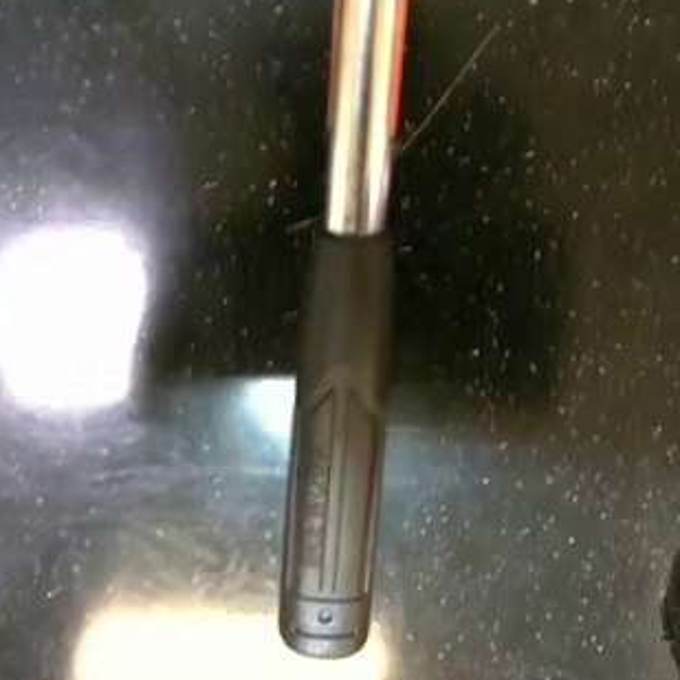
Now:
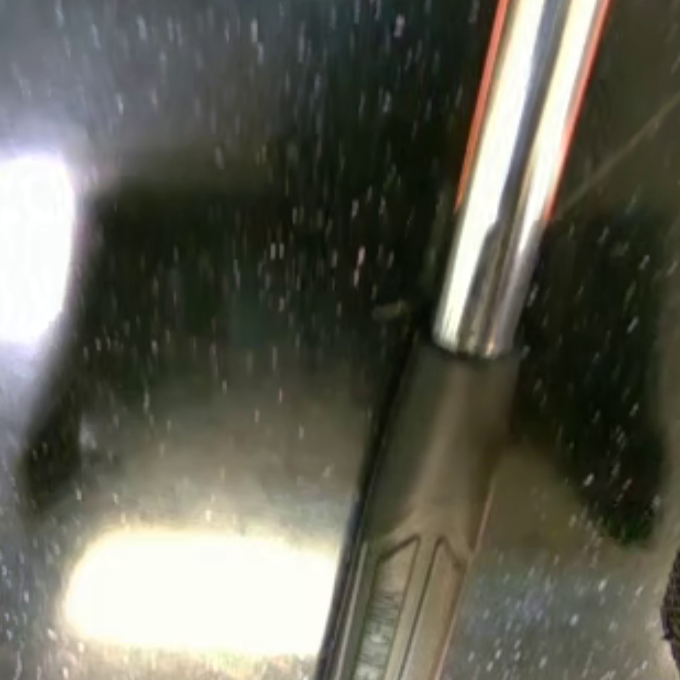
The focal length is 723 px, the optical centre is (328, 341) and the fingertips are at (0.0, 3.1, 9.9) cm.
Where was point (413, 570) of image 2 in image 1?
[334, 421]
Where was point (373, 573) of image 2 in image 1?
[305, 430]
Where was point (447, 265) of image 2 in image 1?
[328, 173]
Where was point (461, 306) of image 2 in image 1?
[341, 199]
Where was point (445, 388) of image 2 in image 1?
[336, 263]
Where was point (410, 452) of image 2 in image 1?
[320, 319]
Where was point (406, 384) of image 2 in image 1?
[311, 272]
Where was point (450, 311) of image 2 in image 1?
[334, 205]
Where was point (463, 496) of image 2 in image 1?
[366, 357]
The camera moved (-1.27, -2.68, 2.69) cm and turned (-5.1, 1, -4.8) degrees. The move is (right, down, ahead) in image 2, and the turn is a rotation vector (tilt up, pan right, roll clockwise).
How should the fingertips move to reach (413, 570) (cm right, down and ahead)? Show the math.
In image 1: (334, 421)
Lens distortion: small
Without the rotation = (334, 421) rotated by (5.1, -1, 4.8) degrees = (317, 356)
Shift in y = 356 - 570 = -214 px
Pixels from centre = 356 - 341 = 15 px
Depth = (focal length * move down - pixels from centre * move ahead) / shift = (723 * (-2.68) - 15 * 2.69) / (-214) = (-1937.64 - 40.35) / (-214) = -1977.99 / (-214) = 9.2 cm
Right of the camera = (x - centre x) * depth / focal length = (413 - 328) * 9.2 / 723 = 1.1 cm
Down from the camera = (y - centre y) * depth / focal length = (570 - 341) * 9.2 / 723 = 2.9 cm
From the fingertips = (right, down, depth) - fingertips = (1.1, 2.9, 9.2) - (0.0, 3.1, 9.9) = (1.1, -0.2, -0.7) cm
Is that point where the fingertips would close? yes
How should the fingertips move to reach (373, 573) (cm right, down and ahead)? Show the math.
In image 1: (305, 430)
Lens distortion: small
Without the rotation = (305, 430) rotated by (5.1, -1, 4.8) degrees = (288, 363)
Shift in y = 363 - 573 = -210 px
Pixels from centre = 363 - 341 = 22 px
Depth = (focal length * move down - pixels from centre * move ahead) / shift = (723 * (-2.68) - 22 * 2.69) / (-210) = (-1937.64 - 59.18) / (-210) = -1996.82 / (-210) = 9.5 cm
Right of the camera = (x - centre x) * depth / focal length = (373 - 328) * 9.5 / 723 = 0.6 cm
Down from the camera = (y - centre y) * depth / focal length = (573 - 341) * 9.5 / 723 = 3.0 cm
From the fingertips = (right, down, depth) - fingertips = (0.6, 3.0, 9.5) - (0.0, 3.1, 9.9) = (0.6, -0.1, -0.4) cm
Is that point where the fingertips would close? yes
